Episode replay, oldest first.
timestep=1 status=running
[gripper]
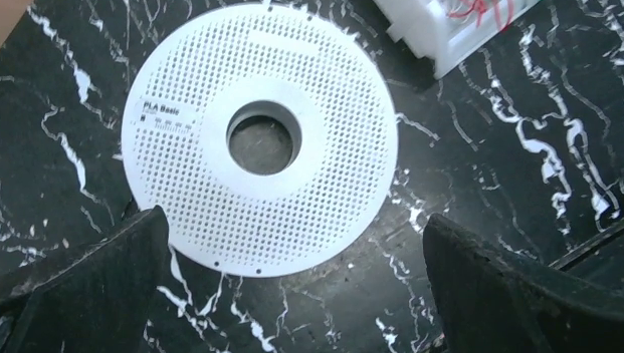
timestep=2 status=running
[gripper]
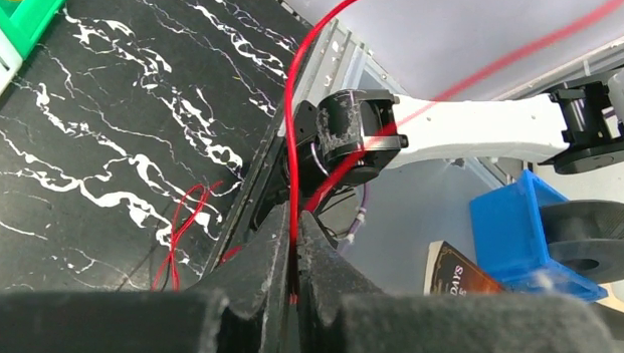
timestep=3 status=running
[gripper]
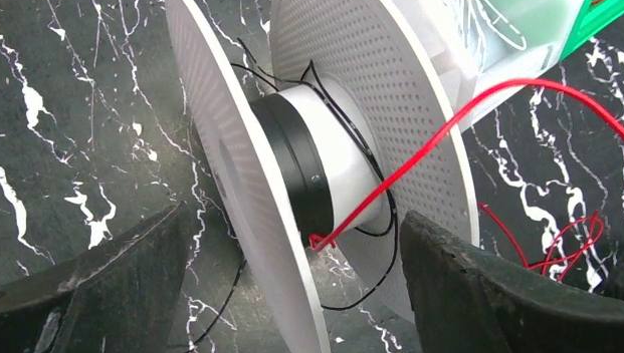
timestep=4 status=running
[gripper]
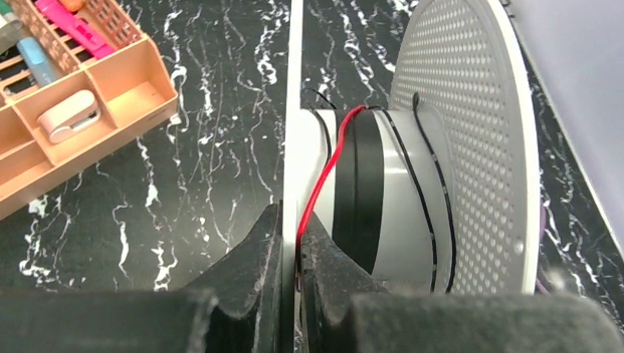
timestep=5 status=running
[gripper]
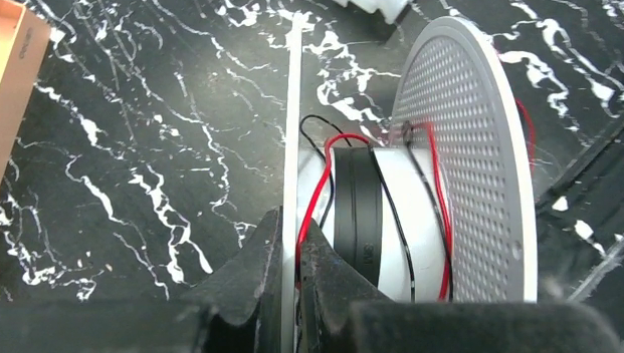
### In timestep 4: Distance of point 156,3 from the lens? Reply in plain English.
Point 156,3 is at a depth of 24.7 inches.

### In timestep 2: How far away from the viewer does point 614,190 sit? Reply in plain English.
Along the camera's viewing axis, point 614,190 is 87.9 inches out.

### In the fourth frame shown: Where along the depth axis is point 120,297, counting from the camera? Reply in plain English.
The estimated depth of point 120,297 from the camera is 1.3 inches.

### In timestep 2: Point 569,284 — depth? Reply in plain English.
Looking through the camera, point 569,284 is about 27.0 inches away.

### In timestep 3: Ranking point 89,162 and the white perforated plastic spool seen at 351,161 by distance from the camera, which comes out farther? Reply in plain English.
Of point 89,162 and the white perforated plastic spool seen at 351,161, the one with the larger depth is point 89,162.

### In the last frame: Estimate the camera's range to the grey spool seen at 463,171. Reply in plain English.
The photo places the grey spool seen at 463,171 at a depth of 6.1 inches.

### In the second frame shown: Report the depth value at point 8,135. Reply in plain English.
From the lens, point 8,135 is about 13.3 inches away.

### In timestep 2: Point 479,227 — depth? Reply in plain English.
The estimated depth of point 479,227 from the camera is 28.8 inches.

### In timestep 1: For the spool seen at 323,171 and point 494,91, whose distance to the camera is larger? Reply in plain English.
Between the spool seen at 323,171 and point 494,91, the object deeper in the scene is point 494,91.

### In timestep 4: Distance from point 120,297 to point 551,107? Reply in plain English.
The estimated distance from point 120,297 to point 551,107 is 36.1 inches.

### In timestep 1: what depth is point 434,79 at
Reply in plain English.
From where the picture was taken, point 434,79 is about 15.9 inches away.

